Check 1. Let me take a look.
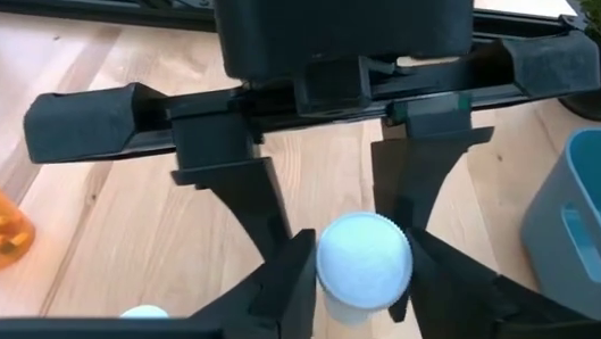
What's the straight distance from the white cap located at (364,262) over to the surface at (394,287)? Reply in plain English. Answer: 1.0 centimetres
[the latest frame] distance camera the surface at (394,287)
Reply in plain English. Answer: It's roughly 9.1 centimetres from the lens.
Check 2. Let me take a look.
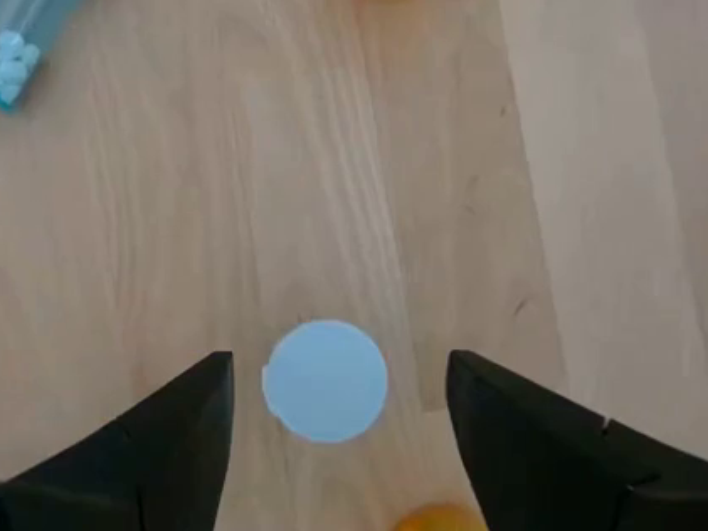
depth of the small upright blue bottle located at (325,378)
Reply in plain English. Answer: The depth is 11.7 centimetres.
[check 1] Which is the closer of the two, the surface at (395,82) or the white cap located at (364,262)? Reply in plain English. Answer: The white cap located at (364,262) is closer.
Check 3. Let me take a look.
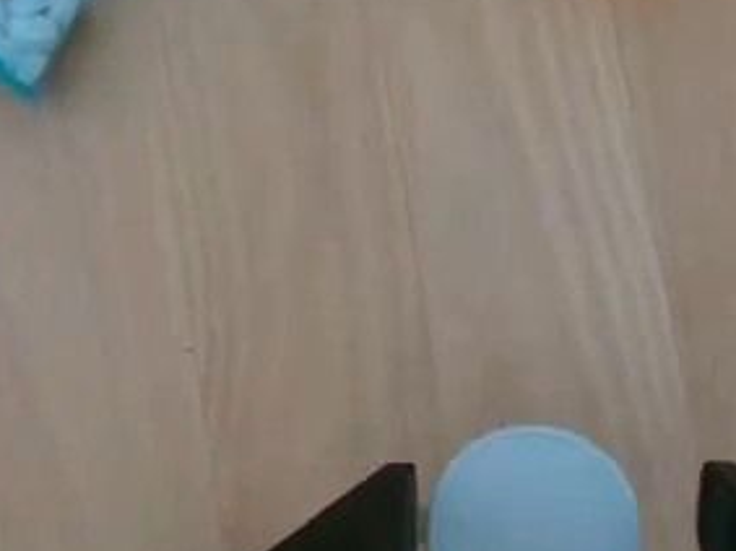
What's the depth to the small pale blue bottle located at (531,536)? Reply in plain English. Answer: 9.6 centimetres, roughly.
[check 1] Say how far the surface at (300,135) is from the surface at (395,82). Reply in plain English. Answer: Around 18.7 centimetres.
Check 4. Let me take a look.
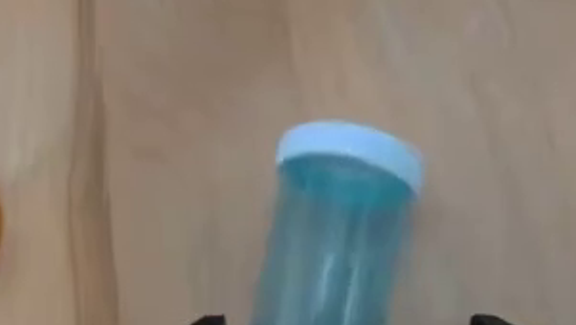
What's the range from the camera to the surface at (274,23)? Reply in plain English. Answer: Somewhere near 14.9 centimetres.
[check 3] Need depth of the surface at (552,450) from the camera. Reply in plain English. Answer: Around 9.9 centimetres.
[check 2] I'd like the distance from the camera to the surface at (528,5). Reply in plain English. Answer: 19.2 centimetres from the camera.
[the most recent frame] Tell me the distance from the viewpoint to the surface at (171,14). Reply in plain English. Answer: 15.6 centimetres or so.
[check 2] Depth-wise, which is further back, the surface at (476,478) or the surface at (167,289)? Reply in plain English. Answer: The surface at (167,289).
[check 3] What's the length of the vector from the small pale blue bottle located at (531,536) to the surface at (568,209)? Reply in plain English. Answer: It comes to 8.2 centimetres.
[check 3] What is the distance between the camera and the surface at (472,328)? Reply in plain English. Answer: Its depth is about 16.2 centimetres.
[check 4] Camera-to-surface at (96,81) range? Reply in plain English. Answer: Around 15.1 centimetres.
